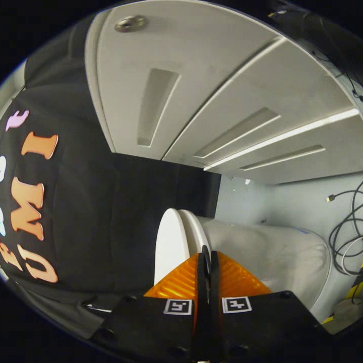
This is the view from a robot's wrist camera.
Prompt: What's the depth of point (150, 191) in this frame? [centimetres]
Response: Point (150, 191) sits about 86.0cm away.

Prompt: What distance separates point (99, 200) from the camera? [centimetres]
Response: Its depth is about 75.0cm.

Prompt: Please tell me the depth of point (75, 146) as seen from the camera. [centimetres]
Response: Close to 68.3cm.

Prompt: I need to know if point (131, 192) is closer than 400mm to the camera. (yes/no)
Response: no

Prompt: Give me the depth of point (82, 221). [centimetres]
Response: It's roughly 70.8cm from the lens.

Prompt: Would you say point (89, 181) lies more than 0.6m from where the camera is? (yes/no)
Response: yes

